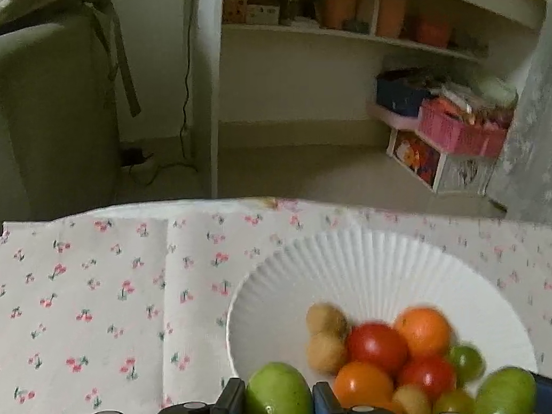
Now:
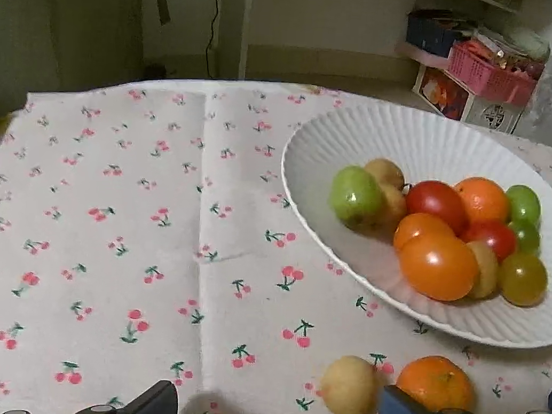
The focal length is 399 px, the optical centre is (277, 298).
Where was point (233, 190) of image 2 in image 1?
[191, 338]
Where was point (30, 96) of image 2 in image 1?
[5, 225]
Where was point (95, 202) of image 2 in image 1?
[71, 350]
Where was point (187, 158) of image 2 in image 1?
[150, 301]
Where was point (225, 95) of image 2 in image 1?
[185, 222]
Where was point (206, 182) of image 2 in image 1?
[168, 328]
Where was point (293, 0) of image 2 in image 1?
[263, 74]
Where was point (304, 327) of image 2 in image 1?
out of view
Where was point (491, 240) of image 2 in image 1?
[428, 377]
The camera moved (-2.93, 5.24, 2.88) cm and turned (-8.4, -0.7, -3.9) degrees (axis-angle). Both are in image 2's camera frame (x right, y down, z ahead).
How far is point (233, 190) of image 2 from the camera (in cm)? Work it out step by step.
In image 1: (191, 338)
Lens distortion: small
Corrected for the turn = (191, 338) rotated by (8.4, 0.7, 3.9) degrees = (196, 274)
Shift in y = 274 - 190 = 84 px
Pixels from centre = 274 - 298 = -24 px
Depth = (focal length · move down - pixels from centre · move ahead) / shift = (399 · 5.24 - (-24) · 2.88) / 84 = (2090.76 - (-69.12)) / 84 = 2159.88 / 84 = 25.7 cm
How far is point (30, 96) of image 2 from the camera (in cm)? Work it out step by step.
In image 1: (5, 225)
Lens distortion: too large to triangulate
Depth ≈ 29.1 cm
